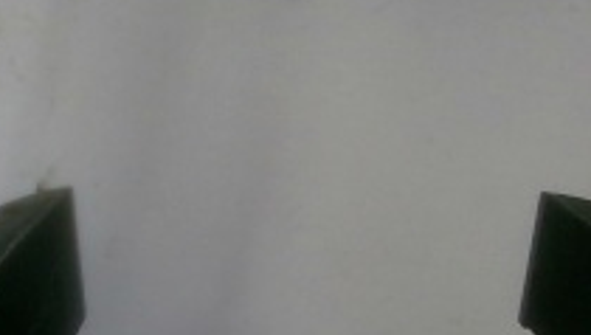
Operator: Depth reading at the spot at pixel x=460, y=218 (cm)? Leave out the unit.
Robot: 27.6
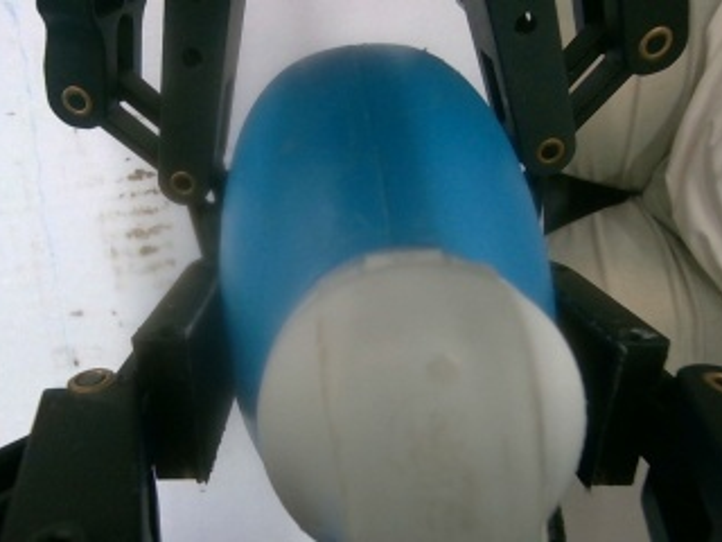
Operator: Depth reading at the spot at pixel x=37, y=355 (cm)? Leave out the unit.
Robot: 29.1
